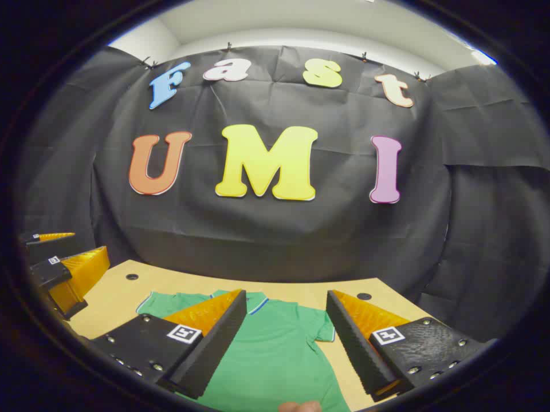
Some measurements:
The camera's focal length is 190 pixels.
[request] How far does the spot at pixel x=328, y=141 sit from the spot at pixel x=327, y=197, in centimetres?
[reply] Roughly 24.9 centimetres.
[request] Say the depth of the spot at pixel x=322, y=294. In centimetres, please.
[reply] Roughly 55.2 centimetres.
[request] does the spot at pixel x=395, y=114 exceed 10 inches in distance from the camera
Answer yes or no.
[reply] Yes.
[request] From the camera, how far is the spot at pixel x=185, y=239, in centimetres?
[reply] Roughly 63.9 centimetres.
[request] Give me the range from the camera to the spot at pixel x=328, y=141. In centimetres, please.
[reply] Roughly 64.6 centimetres.
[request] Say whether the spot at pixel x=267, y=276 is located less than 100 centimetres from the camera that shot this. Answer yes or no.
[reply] Yes.
